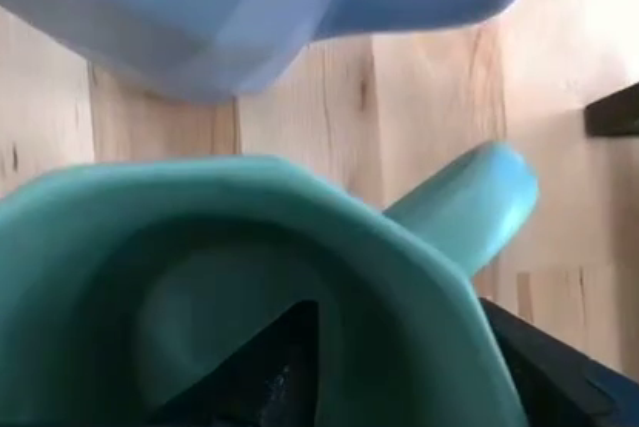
When swapping the teal green mug located at x=114, y=278 and the handle located at x=456, y=0, which object travels toward the left of the frame: the teal green mug located at x=114, y=278 or the handle located at x=456, y=0?
A. the handle
B. the teal green mug
-> A
Would a rightward sideways sweep of the gripper, in the camera's view, be the direction that could clip the teal green mug located at x=114, y=278?
A. no
B. yes
-> A
With y pointing up, when moving the mouse from the handle located at x=456, y=0 to the teal green mug located at x=114, y=278, is the vertical offset negative or positive?
A. negative
B. positive
-> A
